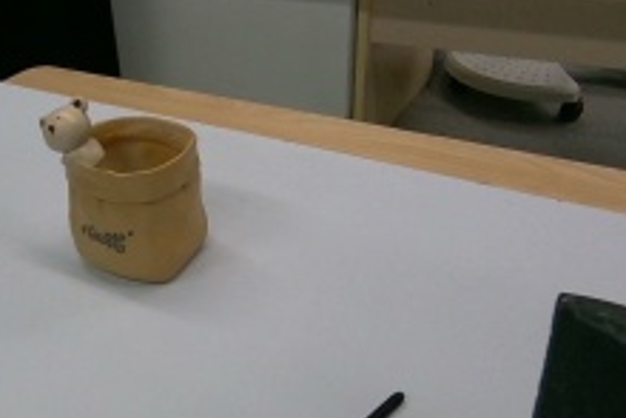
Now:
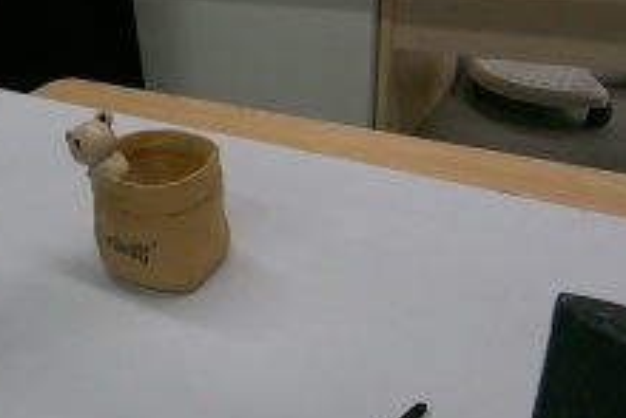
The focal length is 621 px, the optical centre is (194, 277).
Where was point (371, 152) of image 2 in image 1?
[349, 142]
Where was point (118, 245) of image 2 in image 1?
[93, 234]
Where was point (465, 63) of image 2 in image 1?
[441, 57]
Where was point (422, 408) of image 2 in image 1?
[400, 397]
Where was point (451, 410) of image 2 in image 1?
[429, 400]
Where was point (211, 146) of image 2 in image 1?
[189, 134]
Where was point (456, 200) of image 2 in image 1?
[434, 190]
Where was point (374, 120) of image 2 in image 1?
[351, 112]
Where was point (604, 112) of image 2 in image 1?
[576, 106]
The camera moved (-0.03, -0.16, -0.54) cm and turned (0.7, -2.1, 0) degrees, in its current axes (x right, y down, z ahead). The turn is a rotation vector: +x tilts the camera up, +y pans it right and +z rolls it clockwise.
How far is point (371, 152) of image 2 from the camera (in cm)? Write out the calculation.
Same point in image 1: (349, 142)
Lens distortion: small
Without the rotation = (349, 142) rotated by (-0.7, 2.1, 0) degrees = (373, 149)
Disparity in y = 149 - 152 = -3 px, too small to triangulate
Depth by eye ~ 53.3 cm
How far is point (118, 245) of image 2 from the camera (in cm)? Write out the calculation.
Same point in image 1: (93, 234)
Lens distortion: small
Without the rotation = (93, 234) rotated by (-0.7, 2.1, 0) degrees = (116, 242)
Disparity in y = 242 - 245 = -3 px, too small to triangulate
Depth by eye ~ 37.0 cm
